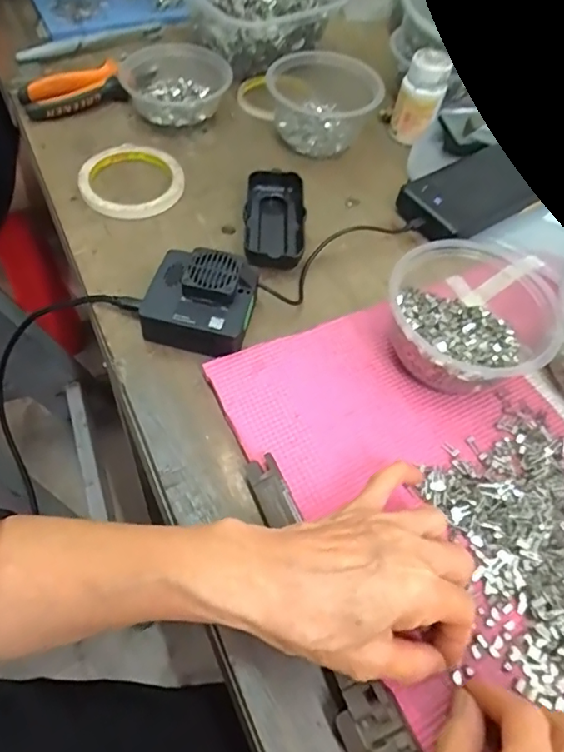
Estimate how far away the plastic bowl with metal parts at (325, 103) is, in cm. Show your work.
Endpoints: (267, 88), (385, 88)
Physical span ≈ 12.2 cm
Span in pixels = 385 − 267 = 118 px
Focal length ≈ 540 px
Distance from the camera = focal length × physical span / span in pixels = 540 × 12.2 / 118 = 55.8 cm
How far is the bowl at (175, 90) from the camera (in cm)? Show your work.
Endpoints: (118, 79), (233, 79)
Physical span ≈ 12.2 cm
Span in pixels = 233 − 118 = 115 px
Distance from the camera = focal length × physical span / span in pixels = 540 × 12.2 / 115 = 57.3 cm
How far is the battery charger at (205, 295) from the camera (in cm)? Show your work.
Endpoints: (147, 289), (252, 316)
Physical span ≈ 8.2 cm
Span in pixels = √((252 − 147)² + (316 − 289)²) = 108 px
Distance from the camera = focal length × physical span / span in pixels = 540 × 8.2 / 108 = 41.0 cm
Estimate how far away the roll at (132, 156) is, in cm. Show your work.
Endpoints: (77, 181), (185, 181)
Physical span ≈ 10.3 cm
Span in pixels = 185 − 77 = 108 px
Distance from the camera = focal length × physical span / span in pixels = 540 × 10.3 / 108 = 51.5 cm
